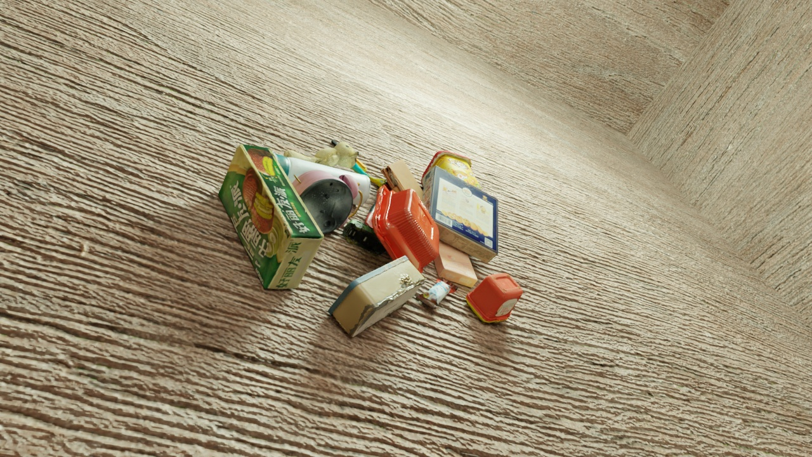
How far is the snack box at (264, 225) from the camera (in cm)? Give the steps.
Edge pixels: (236, 148), (302, 278)
Actual span across the view ≈ 23.8 cm
Span in the image = √((302 - 236)² + (278 - 148)²) = 146 px
Focal length ≈ 580 px
Depth = focal length · actual span / span in the image = 580 · 23.8 / 146 = 94.5 cm
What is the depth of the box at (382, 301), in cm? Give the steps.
Edge pixels: (335, 320), (416, 268)
Actual span across the view ≈ 15.6 cm
Span in the image = √((416 - 335)² + (320 - 268)²) = 96 px
Depth = focal length · actual span / span in the image = 580 · 15.6 / 96 = 94.2 cm
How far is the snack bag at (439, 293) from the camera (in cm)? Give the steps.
Edge pixels: (424, 303), (449, 282)
Actual span across the view ≈ 6.4 cm
Span in the image = √((449 - 424)² + (303 - 282)²) = 33 px
Depth = focal length · actual span / span in the image = 580 · 6.4 / 33 = 112.5 cm
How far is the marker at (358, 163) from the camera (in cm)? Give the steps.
Edge pixels: (330, 139), (367, 174)
Actual span across the view ≈ 12.0 cm
Span in the image = √((367 - 330)² + (174 - 139)²) = 51 px
Depth = focal length · actual span / span in the image = 580 · 12.0 / 51 = 136.5 cm
